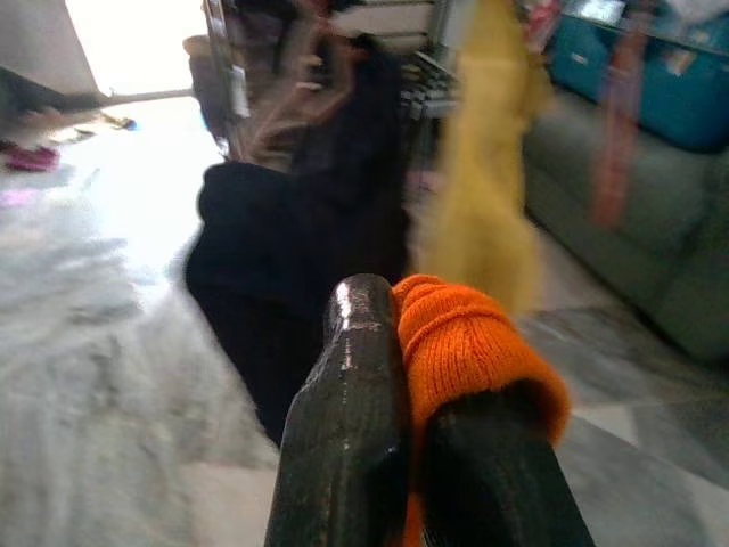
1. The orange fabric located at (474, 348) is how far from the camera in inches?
2.4
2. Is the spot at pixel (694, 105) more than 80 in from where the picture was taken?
No.
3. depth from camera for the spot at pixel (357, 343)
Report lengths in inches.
2.6
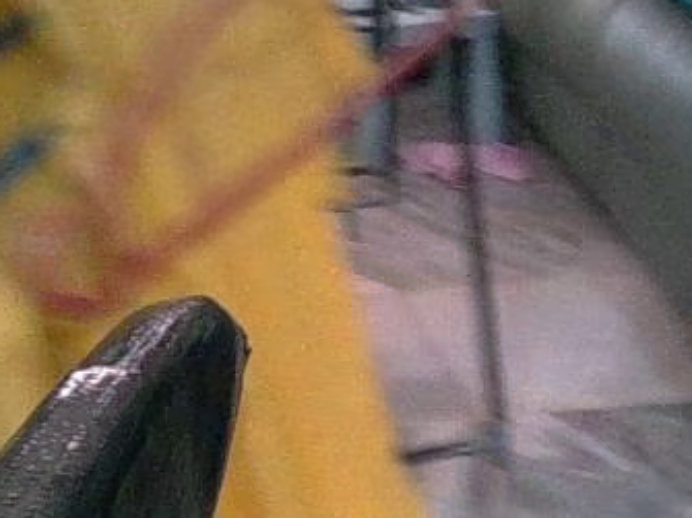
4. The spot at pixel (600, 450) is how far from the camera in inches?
41.8
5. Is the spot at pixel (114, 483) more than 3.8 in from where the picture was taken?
No.
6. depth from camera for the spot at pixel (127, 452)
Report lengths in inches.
2.7
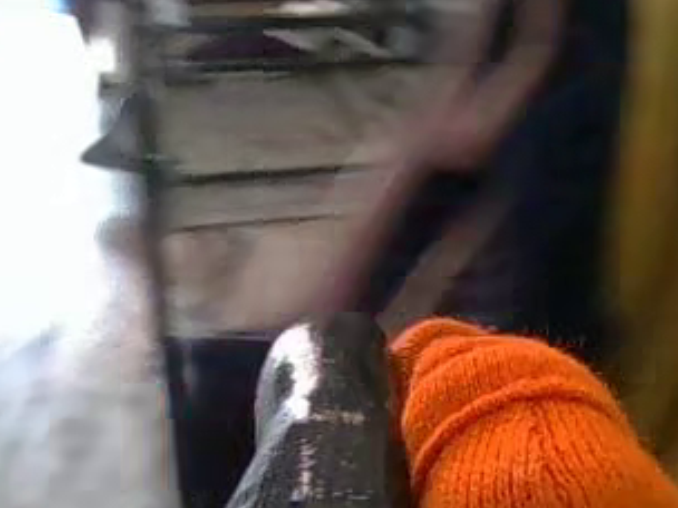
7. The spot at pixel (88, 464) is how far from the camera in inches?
40.7
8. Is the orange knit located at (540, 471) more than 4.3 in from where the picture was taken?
No.
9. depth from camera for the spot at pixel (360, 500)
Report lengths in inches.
2.4
